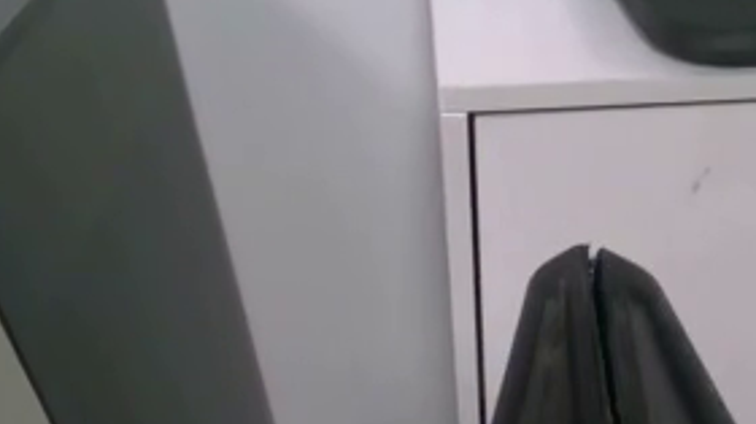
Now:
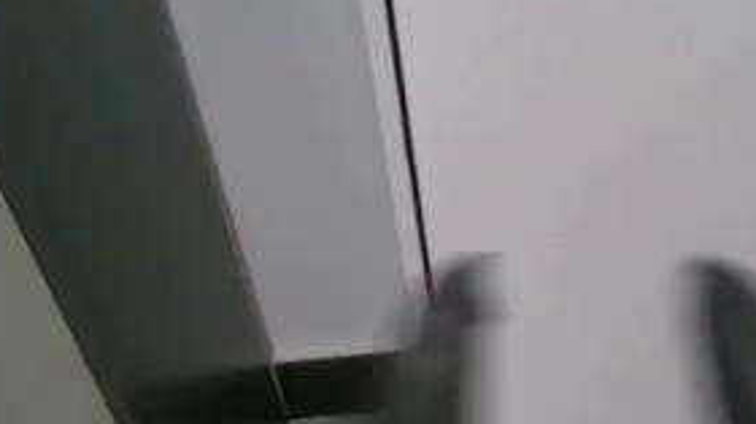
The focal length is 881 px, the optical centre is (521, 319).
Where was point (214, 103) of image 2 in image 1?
[272, 396]
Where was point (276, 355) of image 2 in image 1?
out of view
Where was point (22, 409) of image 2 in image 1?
out of view
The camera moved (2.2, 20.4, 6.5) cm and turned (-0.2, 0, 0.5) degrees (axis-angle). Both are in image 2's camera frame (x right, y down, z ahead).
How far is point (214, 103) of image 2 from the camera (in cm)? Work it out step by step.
Match in image 1: (272, 396)
Lens distortion: small
Corrected for the turn = (272, 396) rotated by (0.2, 0, -0.5) degrees = (273, 395)
Shift in y = 395 - 103 = 292 px
Pixels from centre = 395 - 319 = 76 px
Depth = (focal length * move down - pixels from centre * move ahead) / shift = (881 * 20.4 - 76 * 6.5) / 292 = (17972.4 - 494) / 292 = 17478.4 / 292 = 59.9 cm
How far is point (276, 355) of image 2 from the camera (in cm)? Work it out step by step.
Match in image 1: out of view, so can't triangulate
Estimated depth ≈ 74.4 cm
